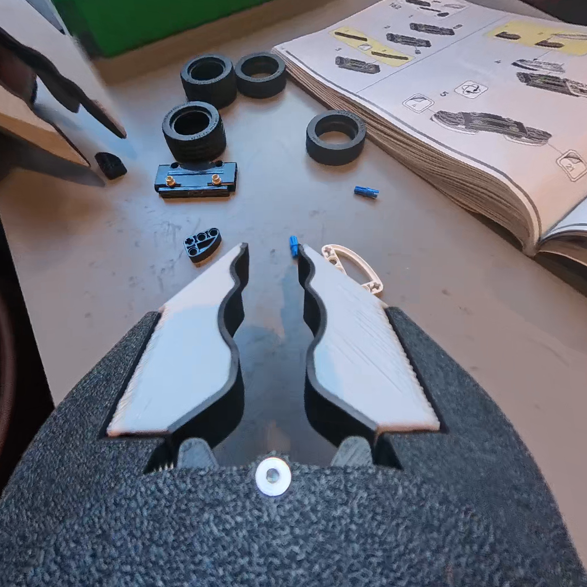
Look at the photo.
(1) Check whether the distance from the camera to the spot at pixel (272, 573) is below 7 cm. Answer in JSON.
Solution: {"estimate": true}
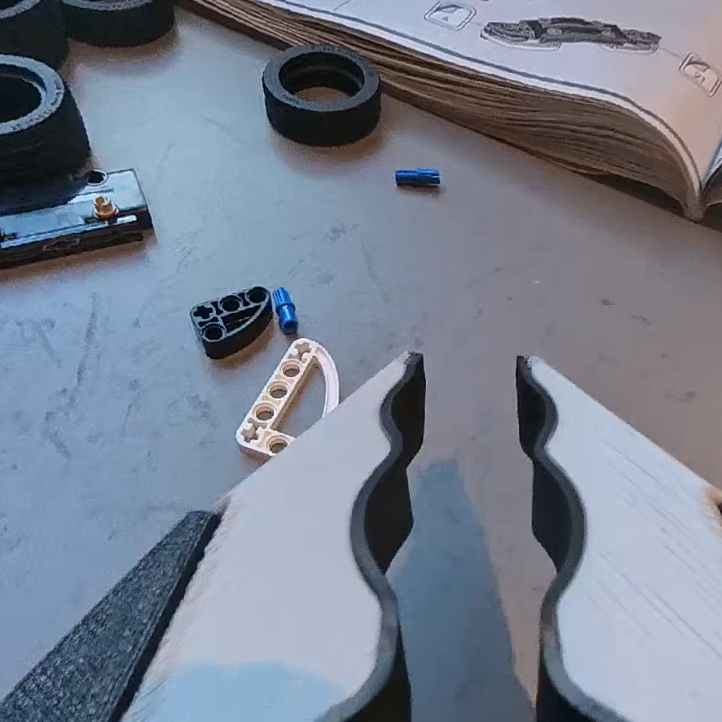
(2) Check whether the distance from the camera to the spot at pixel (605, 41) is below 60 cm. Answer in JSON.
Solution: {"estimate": true}
